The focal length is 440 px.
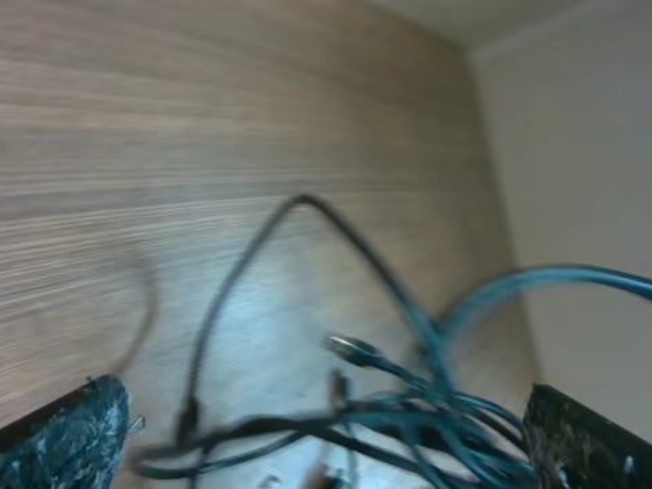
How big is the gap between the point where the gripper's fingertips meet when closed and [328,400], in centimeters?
32.4

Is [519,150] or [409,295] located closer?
[409,295]

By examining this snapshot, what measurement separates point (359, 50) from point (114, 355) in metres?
0.437

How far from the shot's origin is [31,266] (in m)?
0.246

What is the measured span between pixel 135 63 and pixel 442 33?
0.569m

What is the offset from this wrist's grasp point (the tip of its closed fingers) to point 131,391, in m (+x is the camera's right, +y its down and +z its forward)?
(-0.122, 0.058, 0.179)

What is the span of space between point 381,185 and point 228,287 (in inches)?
9.92

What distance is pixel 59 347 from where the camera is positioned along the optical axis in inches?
9.80

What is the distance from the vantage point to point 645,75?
2.202 feet

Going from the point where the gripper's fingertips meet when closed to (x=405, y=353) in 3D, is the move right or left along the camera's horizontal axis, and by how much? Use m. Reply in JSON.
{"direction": "right", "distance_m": 0.091}

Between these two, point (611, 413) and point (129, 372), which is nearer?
point (129, 372)

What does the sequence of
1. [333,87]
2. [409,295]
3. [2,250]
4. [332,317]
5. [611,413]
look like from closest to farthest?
[2,250] < [332,317] < [333,87] < [409,295] < [611,413]

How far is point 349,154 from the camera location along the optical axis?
0.486 metres

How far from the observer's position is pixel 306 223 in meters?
0.418

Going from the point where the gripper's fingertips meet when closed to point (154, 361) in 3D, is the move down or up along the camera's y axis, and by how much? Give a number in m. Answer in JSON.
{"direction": "down", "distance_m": 0.043}

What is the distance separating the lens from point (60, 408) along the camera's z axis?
7.4cm

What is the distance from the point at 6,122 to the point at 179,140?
0.356 ft

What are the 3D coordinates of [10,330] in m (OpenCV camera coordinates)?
(-0.167, 0.046, 0.233)

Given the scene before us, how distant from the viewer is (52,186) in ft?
0.853

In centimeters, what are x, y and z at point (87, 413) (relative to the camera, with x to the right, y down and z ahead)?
(-4.3, 3.1, 7.9)

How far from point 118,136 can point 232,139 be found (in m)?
0.096

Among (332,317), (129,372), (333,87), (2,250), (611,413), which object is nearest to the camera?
(2,250)

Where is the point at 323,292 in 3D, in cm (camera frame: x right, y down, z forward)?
(-0.2, 4.6, 42.0)

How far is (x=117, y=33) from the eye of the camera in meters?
0.306

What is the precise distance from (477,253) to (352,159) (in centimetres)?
32.2

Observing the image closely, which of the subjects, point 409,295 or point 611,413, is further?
point 611,413

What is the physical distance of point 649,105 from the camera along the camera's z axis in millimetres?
673
